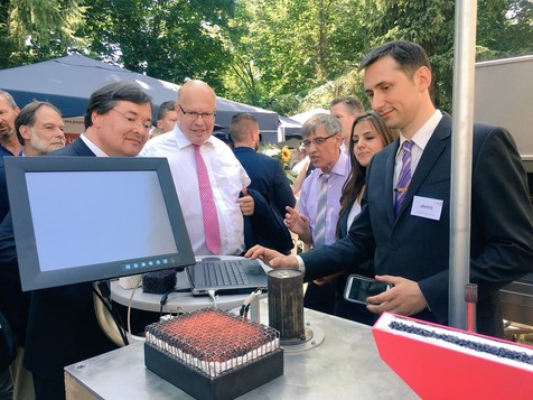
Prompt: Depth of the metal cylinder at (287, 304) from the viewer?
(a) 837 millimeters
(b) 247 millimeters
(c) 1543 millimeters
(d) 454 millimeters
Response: c

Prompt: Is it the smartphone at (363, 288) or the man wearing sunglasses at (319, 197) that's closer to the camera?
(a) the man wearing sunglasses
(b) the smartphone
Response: b

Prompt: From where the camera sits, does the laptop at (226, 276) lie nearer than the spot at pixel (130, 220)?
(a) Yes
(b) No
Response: b

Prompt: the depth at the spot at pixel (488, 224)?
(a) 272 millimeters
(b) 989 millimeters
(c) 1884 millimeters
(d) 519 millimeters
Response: c

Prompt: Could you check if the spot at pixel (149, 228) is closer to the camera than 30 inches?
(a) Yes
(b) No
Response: b

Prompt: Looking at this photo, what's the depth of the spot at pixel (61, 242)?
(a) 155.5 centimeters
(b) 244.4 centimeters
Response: a

